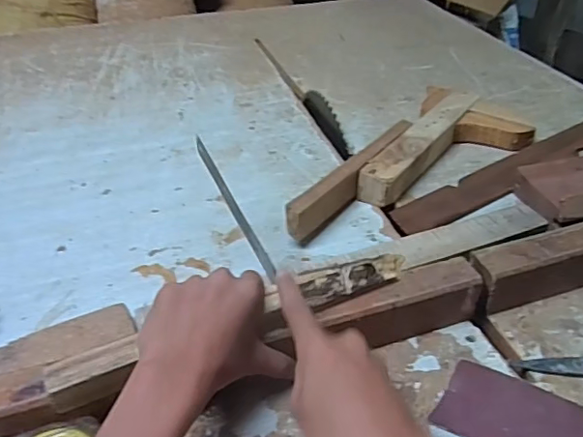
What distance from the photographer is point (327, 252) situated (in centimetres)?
55.1

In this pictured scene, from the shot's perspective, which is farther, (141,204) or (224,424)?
(141,204)

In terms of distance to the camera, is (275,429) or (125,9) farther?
(125,9)

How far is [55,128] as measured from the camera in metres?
0.787

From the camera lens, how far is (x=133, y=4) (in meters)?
1.689

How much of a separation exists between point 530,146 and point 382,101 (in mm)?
242

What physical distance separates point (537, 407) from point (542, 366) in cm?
4.0

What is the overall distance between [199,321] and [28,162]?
0.477 meters

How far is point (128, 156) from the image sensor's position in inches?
28.51

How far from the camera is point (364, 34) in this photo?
43.50 inches

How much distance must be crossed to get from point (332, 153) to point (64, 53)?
2.024ft

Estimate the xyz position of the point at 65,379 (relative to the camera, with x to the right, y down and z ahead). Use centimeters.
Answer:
(-14.1, 10.0, 35.0)

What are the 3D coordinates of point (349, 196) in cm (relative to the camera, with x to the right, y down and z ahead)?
(6.5, -2.4, 61.0)

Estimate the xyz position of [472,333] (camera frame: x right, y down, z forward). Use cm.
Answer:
(15.3, 9.7, 45.5)

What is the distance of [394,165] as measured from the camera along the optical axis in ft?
1.991

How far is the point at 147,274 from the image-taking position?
0.539 metres

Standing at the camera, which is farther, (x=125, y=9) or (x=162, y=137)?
(x=125, y=9)

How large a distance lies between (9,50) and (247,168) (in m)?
0.631

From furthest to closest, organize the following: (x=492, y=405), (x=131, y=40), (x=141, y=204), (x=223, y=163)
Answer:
(x=131, y=40)
(x=223, y=163)
(x=141, y=204)
(x=492, y=405)

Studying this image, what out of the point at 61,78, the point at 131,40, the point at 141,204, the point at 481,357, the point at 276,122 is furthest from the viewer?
the point at 131,40

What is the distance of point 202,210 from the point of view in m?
0.621

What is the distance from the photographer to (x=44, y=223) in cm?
61.1

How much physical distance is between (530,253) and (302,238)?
0.709ft
